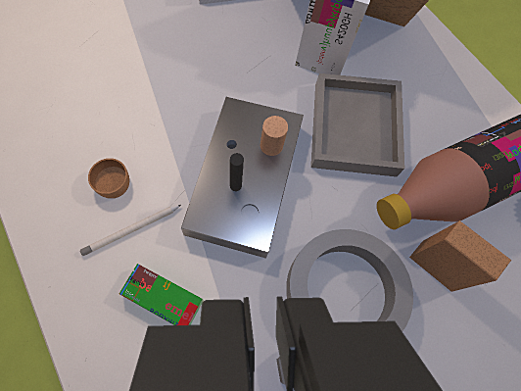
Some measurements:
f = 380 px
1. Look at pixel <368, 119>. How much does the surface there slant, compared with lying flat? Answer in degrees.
approximately 0 degrees
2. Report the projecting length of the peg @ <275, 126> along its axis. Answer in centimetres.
approximately 3.5 cm
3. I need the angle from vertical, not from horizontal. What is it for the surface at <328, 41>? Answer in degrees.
approximately 0 degrees
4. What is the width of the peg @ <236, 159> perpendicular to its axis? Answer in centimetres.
approximately 1.1 cm
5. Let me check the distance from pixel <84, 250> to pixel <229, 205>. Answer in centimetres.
approximately 14.5 cm
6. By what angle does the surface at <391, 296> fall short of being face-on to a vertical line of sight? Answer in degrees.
approximately 88 degrees
